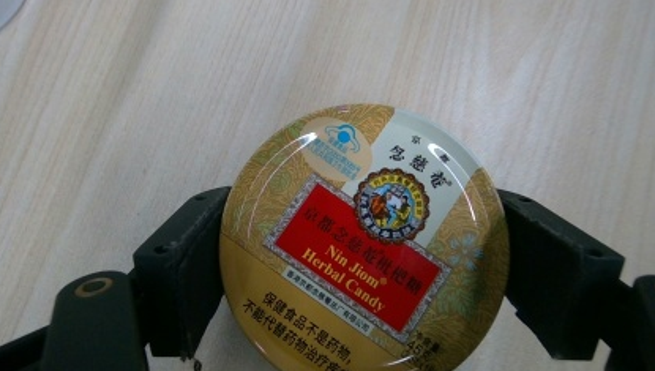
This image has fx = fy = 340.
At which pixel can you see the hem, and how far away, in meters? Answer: Not found
Checking: how far is the spot at pixel 248,149 from the spot at pixel 467,346? Use meters. A rough figure will do. Number only. Answer: 0.08
I'd like the distance from the camera to the round gold metal candy tin at 363,243. Use meters. A rough figure will do. Number only. Answer: 0.08
I want to know how far the spot at pixel 496,180 is from the camera. Use meters. A rough figure will do. Number only. Answer: 0.11
